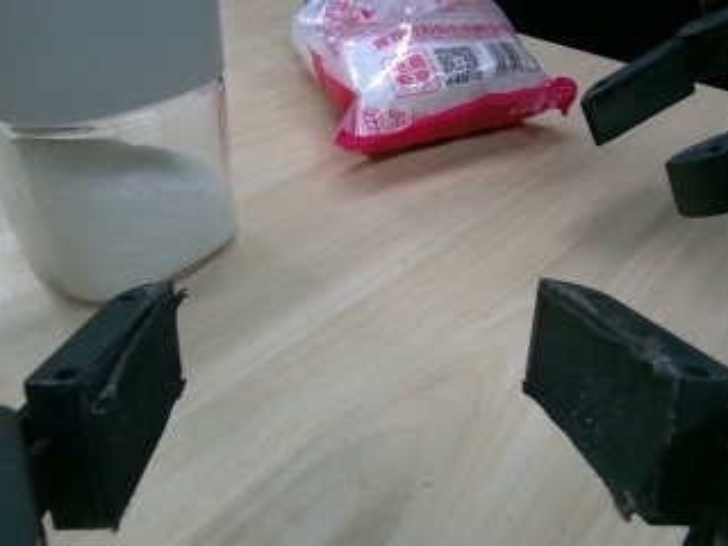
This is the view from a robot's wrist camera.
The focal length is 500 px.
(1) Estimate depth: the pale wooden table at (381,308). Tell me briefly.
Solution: Roughly 17.8 cm from the viewpoint.
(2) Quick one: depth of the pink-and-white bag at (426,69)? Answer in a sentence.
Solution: The depth is 24.2 cm.
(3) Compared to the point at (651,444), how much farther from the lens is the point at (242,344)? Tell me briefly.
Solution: Approximately 9.0 cm.
